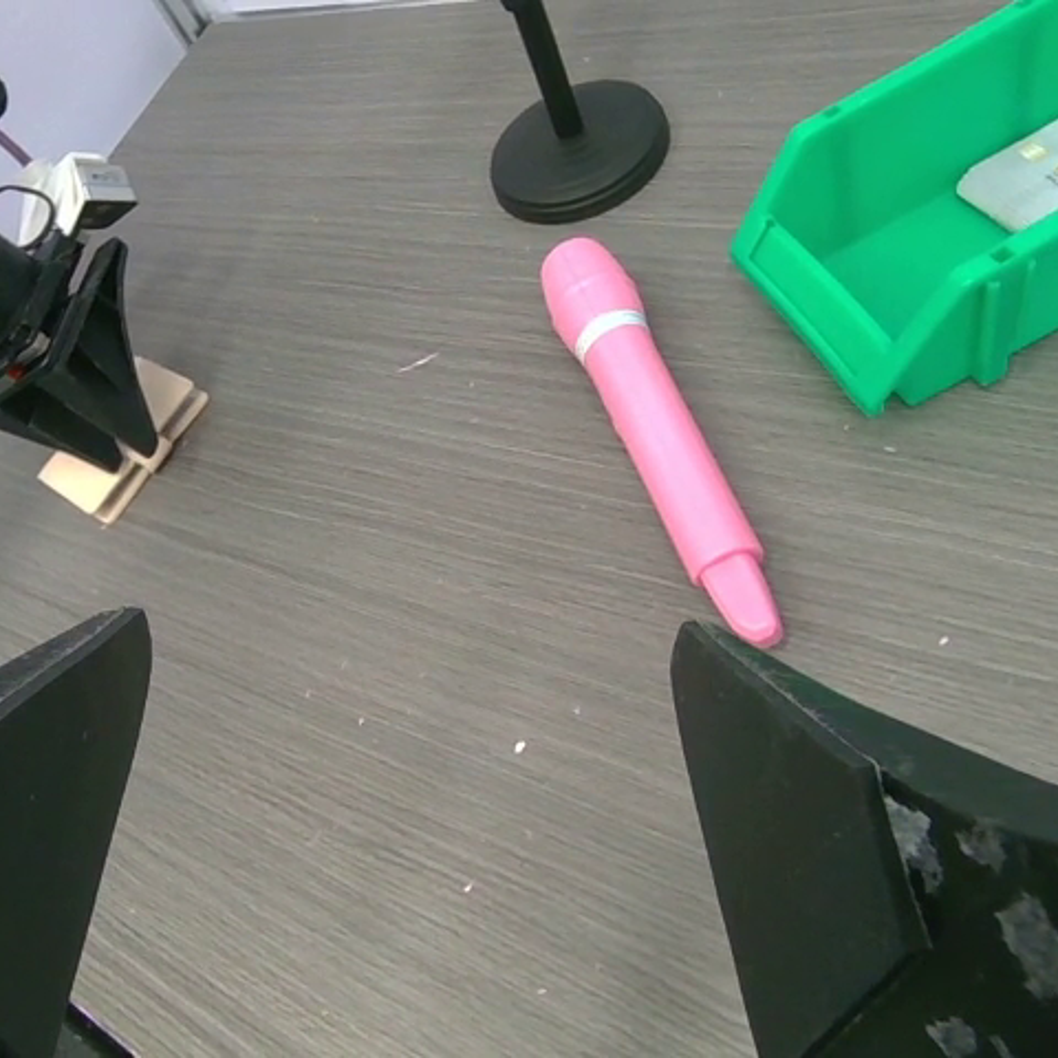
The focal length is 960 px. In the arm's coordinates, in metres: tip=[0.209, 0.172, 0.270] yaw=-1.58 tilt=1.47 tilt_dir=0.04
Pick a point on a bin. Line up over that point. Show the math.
Bin: pixel (898, 287)
Going straight down, the gripper lands at: (697, 936)
Offset right in the image ≈ 0.136 m
Offset up in the image ≈ 0.274 m
Image right, in the arm's axes = (cos(yaw), sin(yaw)) = (cos(-1.58), sin(-1.58)) = (-0.009, -1.000)
Image up, in the arm's axes = (-sin(yaw), cos(yaw)) = (1.000, -0.009)
Move = offset right * image right + offset up * image up = 0.136 * (-0.009, -1.000) + 0.274 * (1.000, -0.009) = (0.273, -0.138) m
Goal = tip + move = (0.209, 0.172) + (0.273, -0.138) = (0.482, 0.034) m
Length of the move = sqrt(0.273^2 + (-0.138)^2) = 0.306 m
Lined up before the move (within 0.02 m)? 0.306 >= 0.02, so no
